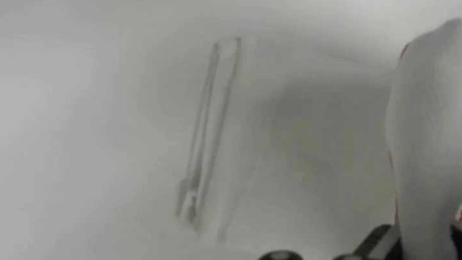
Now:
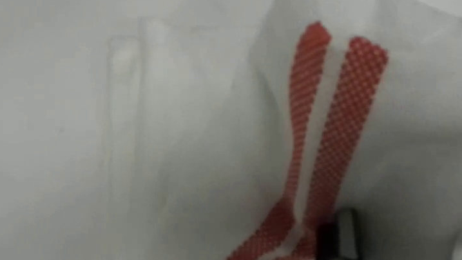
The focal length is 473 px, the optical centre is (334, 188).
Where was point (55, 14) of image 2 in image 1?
[191, 20]
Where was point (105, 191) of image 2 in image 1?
[203, 132]
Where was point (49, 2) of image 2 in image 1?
[188, 12]
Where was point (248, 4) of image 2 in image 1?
[308, 35]
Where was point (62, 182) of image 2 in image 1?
[177, 122]
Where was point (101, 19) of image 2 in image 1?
[218, 28]
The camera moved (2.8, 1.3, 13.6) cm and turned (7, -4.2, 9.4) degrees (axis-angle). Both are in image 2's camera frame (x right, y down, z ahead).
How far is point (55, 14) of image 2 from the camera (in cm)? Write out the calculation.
Same point in image 1: (191, 20)
Lens distortion: small
Corrected for the turn = (191, 20) rotated by (-7, 4.2, -9.4) degrees = (212, 106)
Disparity in x = 212 − 55 = 157 px
Pixels from centre = 212 − 334 = -122 px
Depth = (focal length × move right − pixels from centre × move ahead) / disparity = (473 × 2.8 − (-122) × 13.6) / 157 = (1324.4 − (-1659.2)) / 157 = 2983.6 / 157 = 19.0 cm
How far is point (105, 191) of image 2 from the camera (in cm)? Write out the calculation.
Same point in image 1: (203, 132)
Lens distortion: small
Corrected for the turn = (203, 132) rotated by (-7, 4.2, -9.4) degrees = (238, 209)
Disparity in x = 238 − 105 = 133 px
Pixels from centre = 238 − 334 = -96 px
Depth = (focal length × move right − pixels from centre × move ahead) / disparity = (473 × 2.8 − (-96) × 13.6) / 133 = (1324.4 − (-1305.6)) / 133 = 2630 / 133 = 19.8 cm
